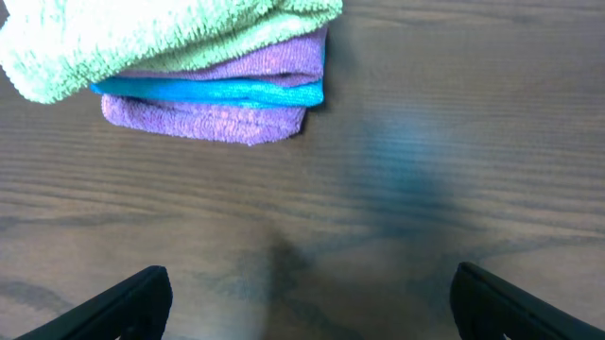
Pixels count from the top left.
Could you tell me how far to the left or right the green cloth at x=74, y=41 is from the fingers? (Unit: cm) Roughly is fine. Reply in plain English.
The horizontal offset in the image from the tool tip to the green cloth is 10cm to the left.

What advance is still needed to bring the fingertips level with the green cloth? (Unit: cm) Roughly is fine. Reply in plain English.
Projected onto the approach axis, the distance from the fingertips to the green cloth comes to 8cm.

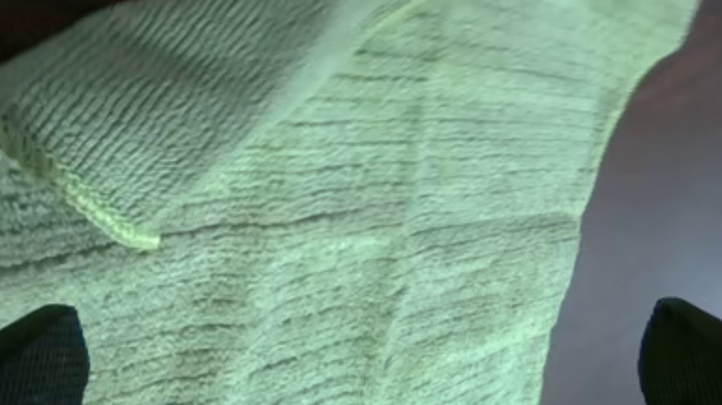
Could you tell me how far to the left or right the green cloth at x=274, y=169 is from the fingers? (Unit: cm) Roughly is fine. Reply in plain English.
The horizontal offset in the image from the tool tip to the green cloth is 2cm to the left.

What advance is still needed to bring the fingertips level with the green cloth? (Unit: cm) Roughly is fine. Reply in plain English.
Projected onto the approach axis, the distance from the fingertips to the green cloth comes to 8cm.

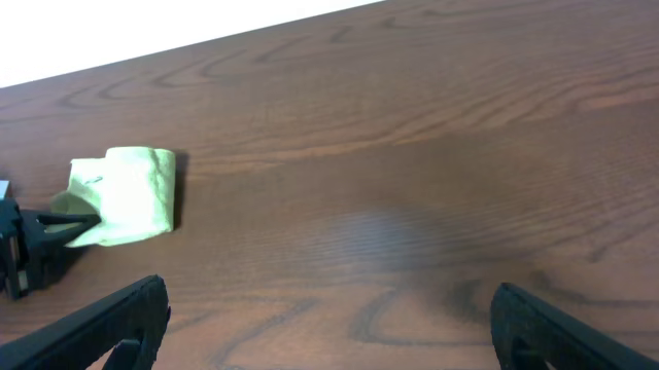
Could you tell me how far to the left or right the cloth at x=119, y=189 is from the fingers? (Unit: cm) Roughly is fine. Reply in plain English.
The horizontal offset in the image from the tool tip to the cloth is 25cm to the left.

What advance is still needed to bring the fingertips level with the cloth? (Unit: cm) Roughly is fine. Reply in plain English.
Projected onto the approach axis, the distance from the fingertips to the cloth comes to 29cm.

